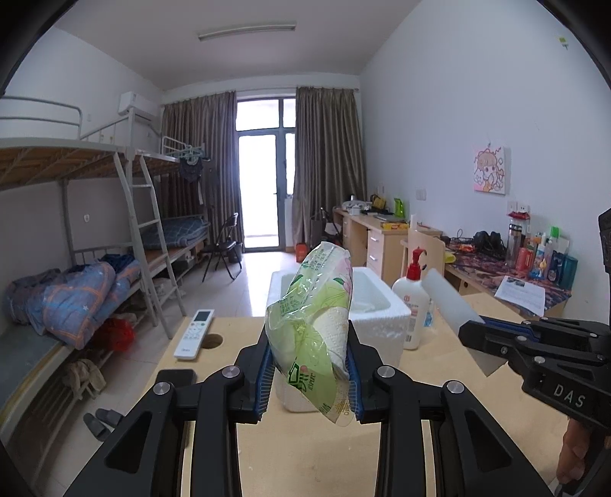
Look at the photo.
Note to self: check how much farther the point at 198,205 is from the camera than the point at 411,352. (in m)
2.930 m.
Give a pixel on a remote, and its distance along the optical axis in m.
194,333, 0.451 m
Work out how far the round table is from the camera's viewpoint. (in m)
No round table in view.
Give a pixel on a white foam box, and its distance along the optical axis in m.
376,317, 0.254 m
